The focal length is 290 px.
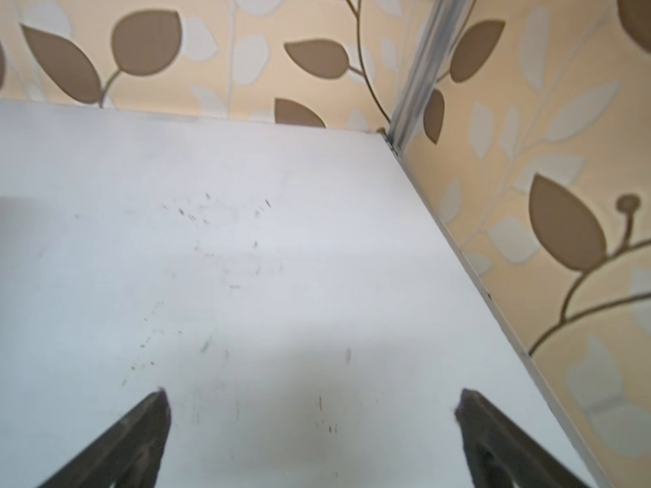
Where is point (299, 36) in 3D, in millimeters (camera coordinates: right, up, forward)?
(-41, 296, 443)

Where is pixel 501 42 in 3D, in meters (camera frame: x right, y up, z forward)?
(0.219, 0.236, 0.377)

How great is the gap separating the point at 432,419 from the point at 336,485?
0.286ft

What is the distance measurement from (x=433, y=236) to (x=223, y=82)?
389mm

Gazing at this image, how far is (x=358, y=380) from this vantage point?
0.24 meters

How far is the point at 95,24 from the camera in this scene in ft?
1.24

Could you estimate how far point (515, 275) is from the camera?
0.33 metres

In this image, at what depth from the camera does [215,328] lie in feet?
0.78

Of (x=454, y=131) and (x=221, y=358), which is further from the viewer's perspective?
(x=454, y=131)

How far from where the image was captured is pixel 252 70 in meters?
0.46

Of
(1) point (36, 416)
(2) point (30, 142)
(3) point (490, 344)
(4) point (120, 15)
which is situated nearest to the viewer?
(1) point (36, 416)

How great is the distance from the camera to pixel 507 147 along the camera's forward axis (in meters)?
0.35

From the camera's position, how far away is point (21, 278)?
229mm

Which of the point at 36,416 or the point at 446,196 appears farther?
the point at 446,196

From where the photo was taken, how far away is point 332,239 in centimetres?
33.9

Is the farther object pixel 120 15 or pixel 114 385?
pixel 120 15

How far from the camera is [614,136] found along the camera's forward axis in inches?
10.37

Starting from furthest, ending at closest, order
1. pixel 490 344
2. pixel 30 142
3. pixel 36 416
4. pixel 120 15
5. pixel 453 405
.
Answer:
pixel 120 15 → pixel 30 142 → pixel 490 344 → pixel 453 405 → pixel 36 416

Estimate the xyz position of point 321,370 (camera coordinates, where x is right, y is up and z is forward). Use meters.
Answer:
(-0.004, -0.095, 0.236)

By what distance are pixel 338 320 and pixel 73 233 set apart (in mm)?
264

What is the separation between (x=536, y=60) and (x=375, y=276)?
11.17 inches

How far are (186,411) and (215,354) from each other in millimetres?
40

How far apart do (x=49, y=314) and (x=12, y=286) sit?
44mm
